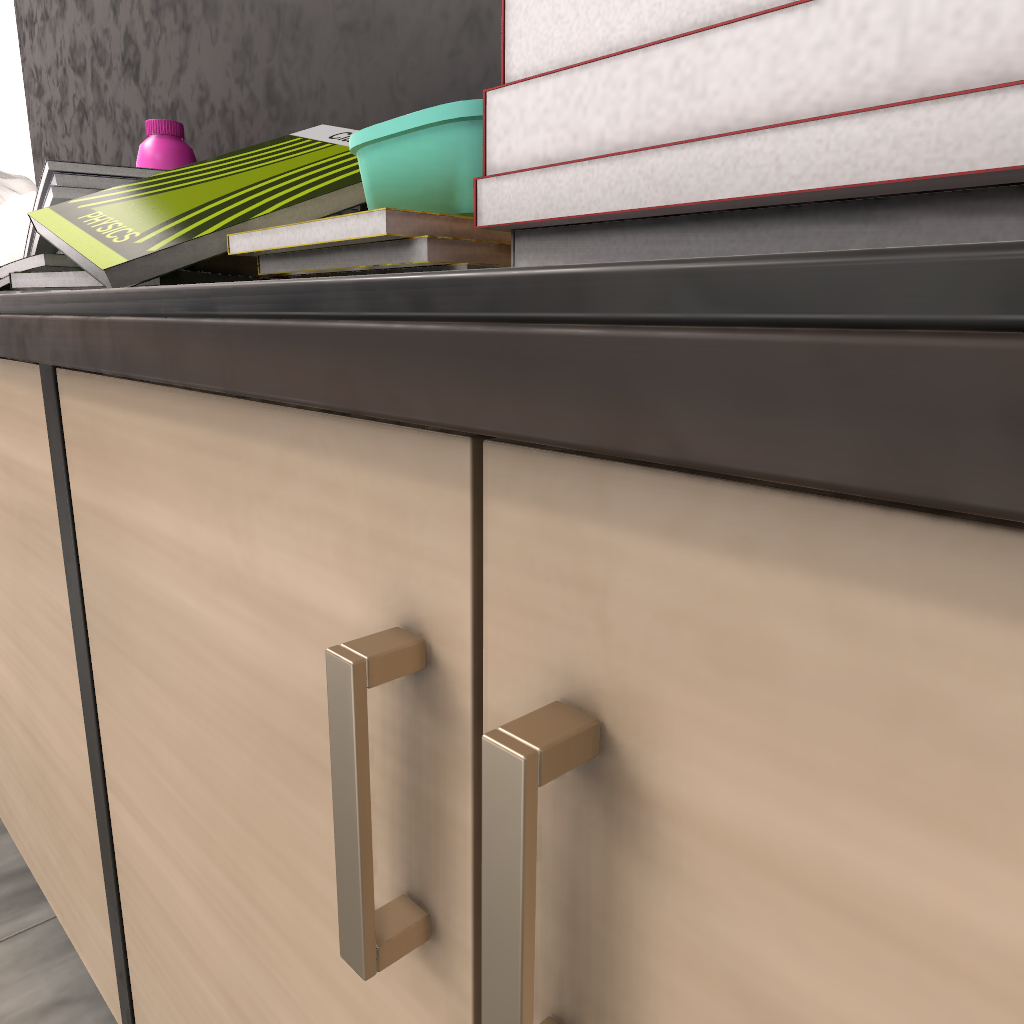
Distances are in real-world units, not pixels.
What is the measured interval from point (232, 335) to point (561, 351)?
0.571 feet

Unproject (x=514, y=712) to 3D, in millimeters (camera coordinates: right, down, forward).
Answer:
(1, 66, 266)

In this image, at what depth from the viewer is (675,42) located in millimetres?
266

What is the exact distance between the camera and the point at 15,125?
1.945m

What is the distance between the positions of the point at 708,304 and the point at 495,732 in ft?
0.430

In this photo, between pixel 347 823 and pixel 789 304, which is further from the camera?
pixel 347 823

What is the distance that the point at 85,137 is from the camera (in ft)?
5.162

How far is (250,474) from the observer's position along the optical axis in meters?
0.377

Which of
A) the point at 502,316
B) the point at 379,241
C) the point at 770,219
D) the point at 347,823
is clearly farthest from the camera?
the point at 379,241

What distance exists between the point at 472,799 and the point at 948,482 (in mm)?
209

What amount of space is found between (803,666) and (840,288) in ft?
0.288

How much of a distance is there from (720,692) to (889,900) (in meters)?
0.057

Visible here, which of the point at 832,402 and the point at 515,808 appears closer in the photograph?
the point at 832,402

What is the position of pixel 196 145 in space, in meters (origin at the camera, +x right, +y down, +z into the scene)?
(-0.487, -0.565, 1.244)

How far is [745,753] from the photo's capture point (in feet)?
0.666

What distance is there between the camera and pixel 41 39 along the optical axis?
5.463ft

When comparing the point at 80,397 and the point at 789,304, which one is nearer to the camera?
the point at 789,304

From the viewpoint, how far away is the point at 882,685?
175 millimetres

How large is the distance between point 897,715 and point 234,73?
4.106 feet

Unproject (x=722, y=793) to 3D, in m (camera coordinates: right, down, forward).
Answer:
(0.055, 0.073, 0.210)

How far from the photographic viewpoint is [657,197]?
0.274 meters

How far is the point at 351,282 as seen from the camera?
0.253 metres

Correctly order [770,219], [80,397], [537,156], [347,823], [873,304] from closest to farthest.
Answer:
[873,304], [770,219], [347,823], [537,156], [80,397]
